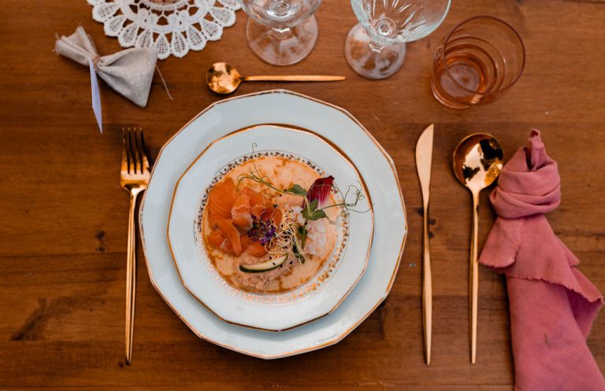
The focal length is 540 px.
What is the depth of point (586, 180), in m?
0.528
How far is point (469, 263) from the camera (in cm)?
51.4
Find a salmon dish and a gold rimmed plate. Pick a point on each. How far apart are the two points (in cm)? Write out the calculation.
Salmon dish: pixel (272, 223), depth ≈ 48.5 cm
Gold rimmed plate: pixel (331, 132), depth ≈ 50.2 cm
Gap across the image ≈ 10.1 cm
Depth gap = 50.2 - 48.5 = 1.7 cm
Straight-line distance = √(gap across the image² + depth gap²) = √(10.1² + 1.7²) = 10.2 cm
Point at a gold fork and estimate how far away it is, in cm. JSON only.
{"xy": [134, 186], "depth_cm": 50.8}
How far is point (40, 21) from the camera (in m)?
0.526
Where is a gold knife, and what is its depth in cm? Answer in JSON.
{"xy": [425, 249], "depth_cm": 50.8}
